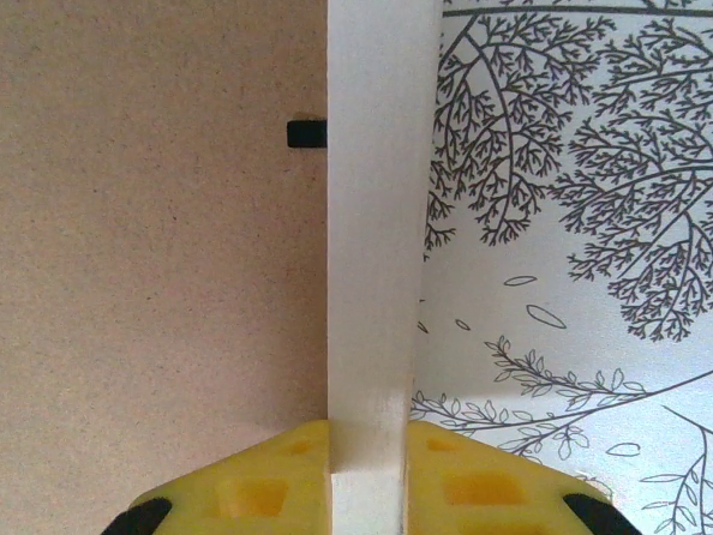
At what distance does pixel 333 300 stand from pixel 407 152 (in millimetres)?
29

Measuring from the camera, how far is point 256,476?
2.78 inches

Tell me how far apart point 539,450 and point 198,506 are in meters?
0.077

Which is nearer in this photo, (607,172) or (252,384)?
(607,172)

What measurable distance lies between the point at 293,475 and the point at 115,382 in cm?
6.3

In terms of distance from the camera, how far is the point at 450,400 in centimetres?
10.3

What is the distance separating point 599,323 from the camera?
0.304ft

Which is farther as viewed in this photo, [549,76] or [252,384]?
[252,384]

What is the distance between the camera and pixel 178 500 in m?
0.063

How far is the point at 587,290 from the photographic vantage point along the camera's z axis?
9.0cm

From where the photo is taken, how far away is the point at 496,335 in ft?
0.315

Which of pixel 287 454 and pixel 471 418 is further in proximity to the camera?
pixel 471 418

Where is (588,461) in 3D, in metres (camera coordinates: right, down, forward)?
(0.053, 0.044, 0.105)

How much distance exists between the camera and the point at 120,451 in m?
0.119

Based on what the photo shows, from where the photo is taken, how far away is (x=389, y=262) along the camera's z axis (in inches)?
3.28

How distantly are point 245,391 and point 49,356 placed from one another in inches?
1.87

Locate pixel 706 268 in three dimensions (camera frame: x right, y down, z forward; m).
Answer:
(0.065, 0.000, 0.086)

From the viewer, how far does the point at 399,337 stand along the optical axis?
0.087 metres

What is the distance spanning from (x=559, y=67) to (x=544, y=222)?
27 millimetres

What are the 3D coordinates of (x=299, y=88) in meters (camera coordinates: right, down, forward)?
(-0.011, -0.033, 0.086)
